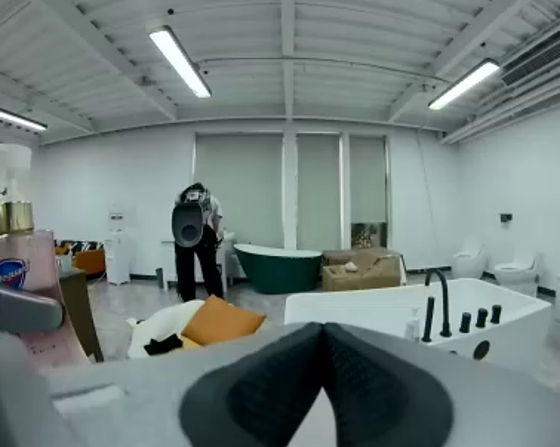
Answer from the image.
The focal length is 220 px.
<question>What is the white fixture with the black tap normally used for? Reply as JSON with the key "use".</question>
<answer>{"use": "bathing"}</answer>
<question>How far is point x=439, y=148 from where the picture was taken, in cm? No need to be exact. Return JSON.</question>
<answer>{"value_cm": 339}</answer>
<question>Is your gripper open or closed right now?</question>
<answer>Closed, the fingertips are touching.</answer>
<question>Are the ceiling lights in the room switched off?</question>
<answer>No, they're on.</answer>
